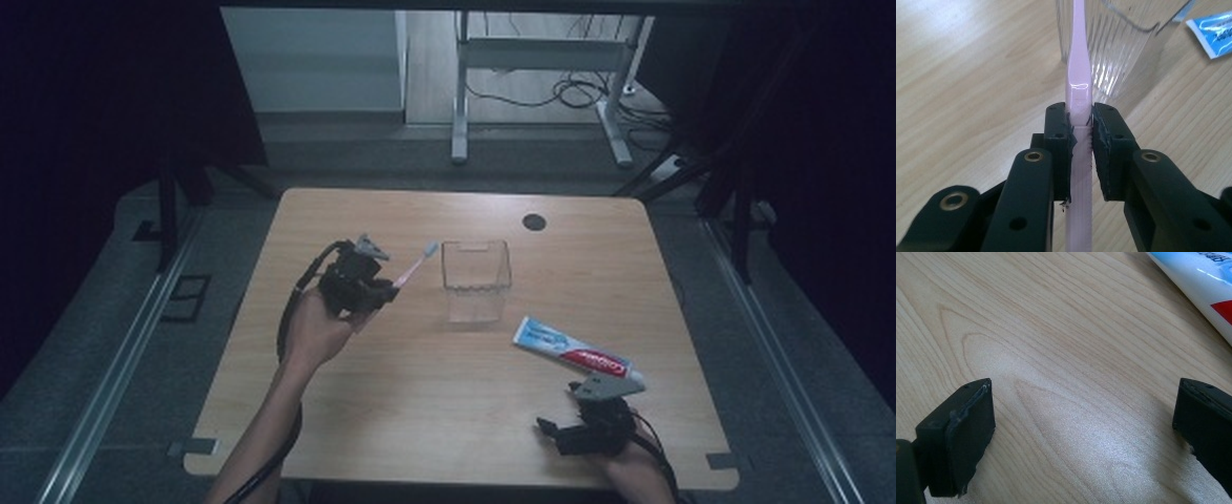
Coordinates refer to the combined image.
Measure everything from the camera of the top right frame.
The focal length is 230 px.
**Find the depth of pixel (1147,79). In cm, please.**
25.4cm

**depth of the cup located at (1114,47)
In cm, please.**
18.0cm

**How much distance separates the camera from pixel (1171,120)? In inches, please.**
9.3in

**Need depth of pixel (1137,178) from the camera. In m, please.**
0.071m

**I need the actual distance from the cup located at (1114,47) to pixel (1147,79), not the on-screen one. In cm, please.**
9.1cm

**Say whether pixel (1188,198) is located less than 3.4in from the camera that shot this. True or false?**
true

